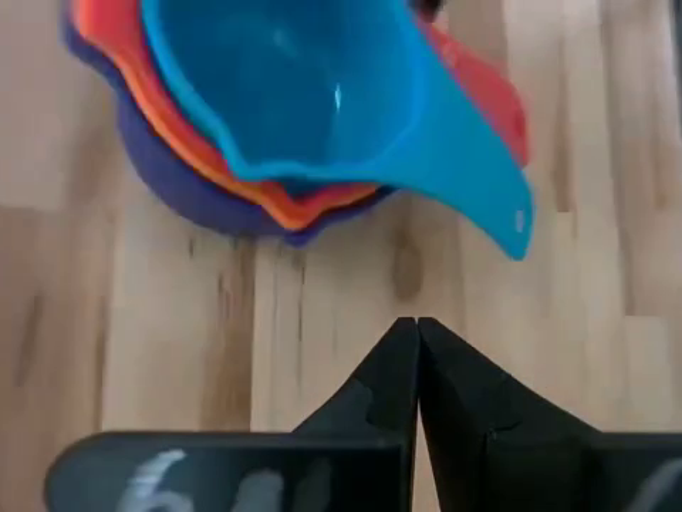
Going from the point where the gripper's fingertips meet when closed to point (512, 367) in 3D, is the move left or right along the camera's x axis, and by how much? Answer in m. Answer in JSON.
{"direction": "right", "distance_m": 0.063}

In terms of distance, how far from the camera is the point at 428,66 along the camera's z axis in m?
0.130

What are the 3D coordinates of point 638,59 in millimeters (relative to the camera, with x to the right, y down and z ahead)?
(209, -139, 306)

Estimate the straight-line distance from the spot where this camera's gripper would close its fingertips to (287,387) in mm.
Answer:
74

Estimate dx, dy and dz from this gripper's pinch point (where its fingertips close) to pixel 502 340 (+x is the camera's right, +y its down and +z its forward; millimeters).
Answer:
(58, 20, 106)

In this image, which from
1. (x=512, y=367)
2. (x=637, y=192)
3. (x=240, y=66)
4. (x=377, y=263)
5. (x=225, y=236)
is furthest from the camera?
(x=637, y=192)

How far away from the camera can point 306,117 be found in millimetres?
148

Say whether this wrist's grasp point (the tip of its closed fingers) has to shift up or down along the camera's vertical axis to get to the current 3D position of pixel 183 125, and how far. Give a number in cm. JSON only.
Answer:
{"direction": "up", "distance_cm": 5.0}

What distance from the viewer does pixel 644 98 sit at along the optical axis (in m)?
0.302

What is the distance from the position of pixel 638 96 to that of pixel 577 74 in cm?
6.7

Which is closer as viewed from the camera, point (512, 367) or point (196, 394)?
point (196, 394)

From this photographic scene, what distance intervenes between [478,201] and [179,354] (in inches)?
4.18

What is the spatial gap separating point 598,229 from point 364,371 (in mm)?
239

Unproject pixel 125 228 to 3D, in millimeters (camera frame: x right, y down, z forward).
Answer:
(-67, -9, 150)

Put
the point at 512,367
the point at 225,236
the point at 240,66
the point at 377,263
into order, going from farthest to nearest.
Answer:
1. the point at 512,367
2. the point at 377,263
3. the point at 225,236
4. the point at 240,66

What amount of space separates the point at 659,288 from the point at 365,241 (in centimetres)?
21.9

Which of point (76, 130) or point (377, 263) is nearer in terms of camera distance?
point (76, 130)

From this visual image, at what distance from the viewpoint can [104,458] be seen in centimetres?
3.6

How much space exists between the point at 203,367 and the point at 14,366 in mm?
50

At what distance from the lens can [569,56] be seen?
10.58 inches

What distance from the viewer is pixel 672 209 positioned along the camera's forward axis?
0.985ft

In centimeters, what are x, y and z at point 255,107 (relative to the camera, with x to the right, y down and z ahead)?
(-2.6, -4.5, 14.3)

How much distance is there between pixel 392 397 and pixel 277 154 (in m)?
0.096

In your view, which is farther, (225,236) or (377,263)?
(377,263)

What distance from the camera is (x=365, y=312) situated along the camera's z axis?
0.602 ft

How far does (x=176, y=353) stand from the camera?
0.151 meters

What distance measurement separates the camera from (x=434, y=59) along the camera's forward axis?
13.2 cm
